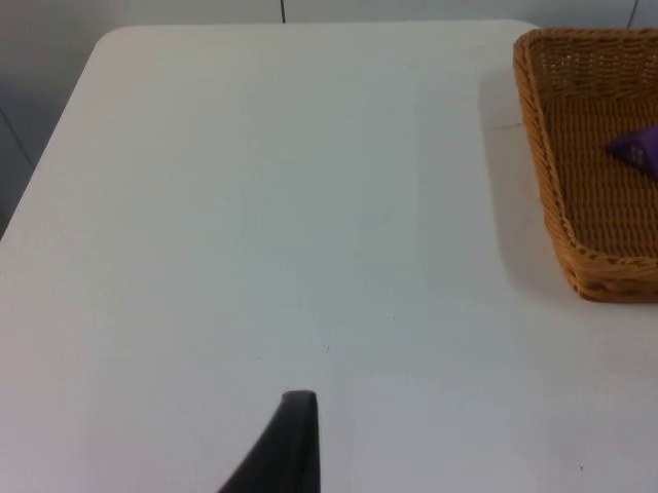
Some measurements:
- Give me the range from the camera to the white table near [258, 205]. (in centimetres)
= 55.6
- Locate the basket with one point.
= [545, 154]
